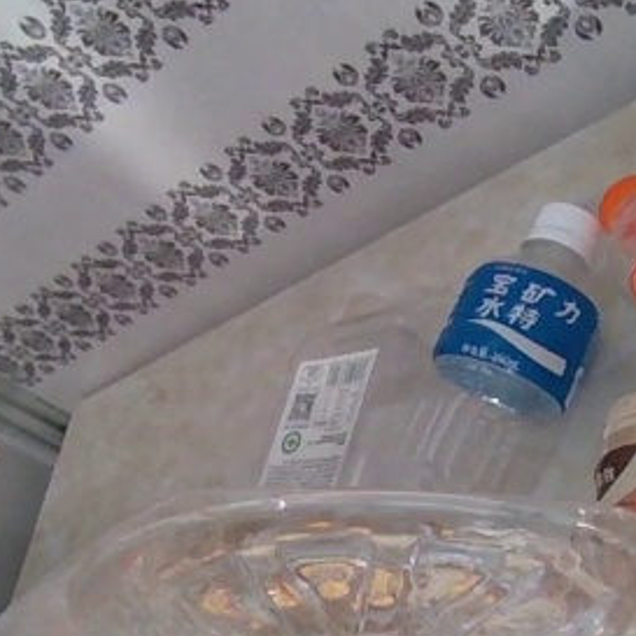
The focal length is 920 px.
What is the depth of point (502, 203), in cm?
52.0
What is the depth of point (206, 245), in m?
0.647
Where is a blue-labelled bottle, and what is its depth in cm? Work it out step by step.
Pixel: (516, 338)
Edges: (471, 275), (594, 332)
Apparent size = sqrt((594 - 471)^2 + (332 - 275)^2) = 136 px
True size: about 5.8 cm
Depth = focal length * true size / apparent size = 920 * 5.8 / 136 = 39.2 cm
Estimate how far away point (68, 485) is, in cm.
76.6
